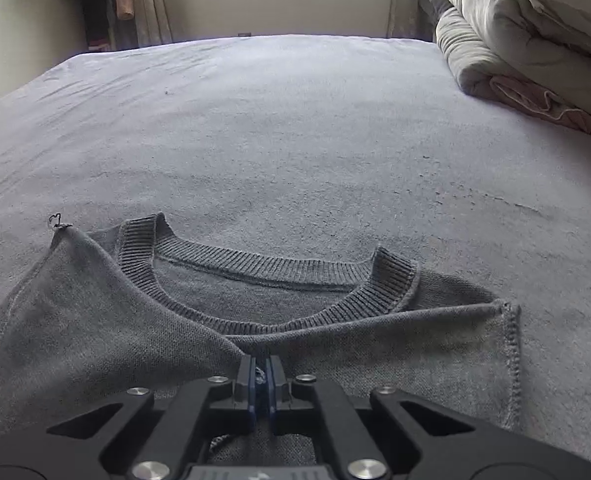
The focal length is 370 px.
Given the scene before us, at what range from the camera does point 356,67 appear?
2.227ft

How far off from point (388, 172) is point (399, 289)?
15.7cm

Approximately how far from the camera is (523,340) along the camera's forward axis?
17.2cm

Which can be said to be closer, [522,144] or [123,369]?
[123,369]

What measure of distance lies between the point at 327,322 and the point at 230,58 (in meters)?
0.817

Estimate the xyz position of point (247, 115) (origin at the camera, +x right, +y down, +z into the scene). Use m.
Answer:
(-0.059, -0.162, 0.453)

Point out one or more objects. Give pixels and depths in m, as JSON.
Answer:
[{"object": "sweater", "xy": [92, 326], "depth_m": 0.178}, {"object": "ribbed collar", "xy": [264, 286], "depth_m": 0.212}]

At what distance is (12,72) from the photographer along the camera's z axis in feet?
4.700

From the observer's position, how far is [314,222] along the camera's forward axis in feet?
0.855

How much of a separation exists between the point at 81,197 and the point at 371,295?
0.281 metres

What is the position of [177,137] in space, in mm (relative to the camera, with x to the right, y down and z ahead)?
(-137, -124, 408)

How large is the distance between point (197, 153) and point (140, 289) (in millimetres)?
204

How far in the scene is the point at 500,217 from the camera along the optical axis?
10.39 inches

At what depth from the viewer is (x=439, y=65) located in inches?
29.37

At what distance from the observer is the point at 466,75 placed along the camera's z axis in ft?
1.806

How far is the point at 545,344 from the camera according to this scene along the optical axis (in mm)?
168

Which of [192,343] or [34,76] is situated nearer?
[192,343]

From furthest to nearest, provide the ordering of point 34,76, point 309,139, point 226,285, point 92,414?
point 34,76 > point 309,139 > point 226,285 > point 92,414
